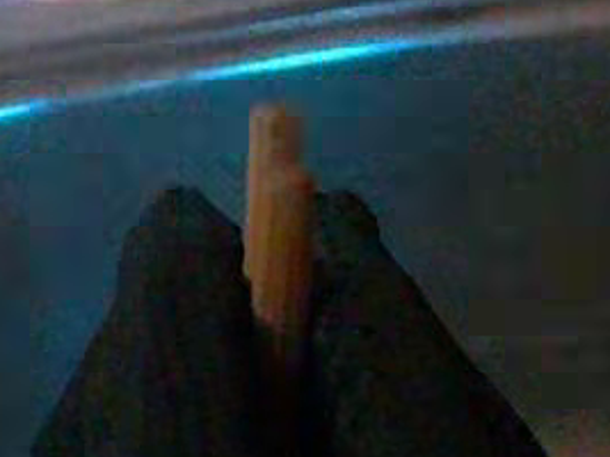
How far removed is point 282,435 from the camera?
2.89 inches

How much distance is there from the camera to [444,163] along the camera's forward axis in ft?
0.983

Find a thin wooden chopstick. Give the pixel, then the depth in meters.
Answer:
(273, 193), 0.076 meters

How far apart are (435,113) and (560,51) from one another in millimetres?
40

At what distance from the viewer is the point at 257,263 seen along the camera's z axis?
0.253 feet

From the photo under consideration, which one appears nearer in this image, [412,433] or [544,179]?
[412,433]

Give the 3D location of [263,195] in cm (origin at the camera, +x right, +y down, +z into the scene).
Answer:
(-0.4, -0.3, 7.6)

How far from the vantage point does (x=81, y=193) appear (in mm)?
310

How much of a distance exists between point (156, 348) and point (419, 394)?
1.9cm

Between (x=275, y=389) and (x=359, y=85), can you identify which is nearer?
(x=275, y=389)

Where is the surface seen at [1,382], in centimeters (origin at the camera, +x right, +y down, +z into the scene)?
(-11.1, 5.7, 32.7)

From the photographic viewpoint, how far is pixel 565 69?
0.283 meters

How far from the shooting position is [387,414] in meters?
0.066

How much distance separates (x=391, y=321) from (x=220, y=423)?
0.055 feet

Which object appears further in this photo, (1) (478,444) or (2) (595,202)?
(2) (595,202)

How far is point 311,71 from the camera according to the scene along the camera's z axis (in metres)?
0.291

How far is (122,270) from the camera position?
0.080 meters
